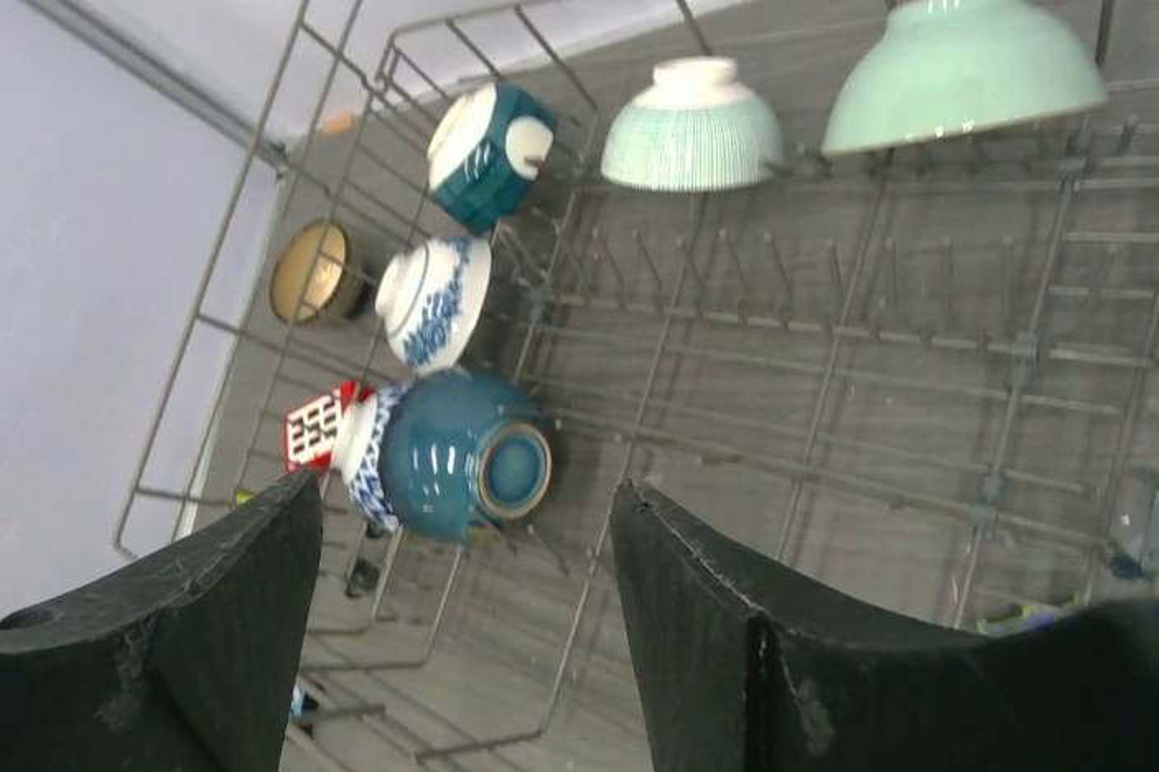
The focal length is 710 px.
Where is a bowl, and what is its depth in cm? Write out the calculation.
Location: (693, 140)
Edges: (611, 125), (777, 125)
Apparent size = 777 − 611 = 166 px
Physical size ≈ 9.6 cm
Depth = focal length × physical size / apparent size = 710 × 9.6 / 166 = 41.1 cm
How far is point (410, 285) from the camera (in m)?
0.515
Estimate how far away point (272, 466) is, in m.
0.750
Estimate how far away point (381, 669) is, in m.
0.581
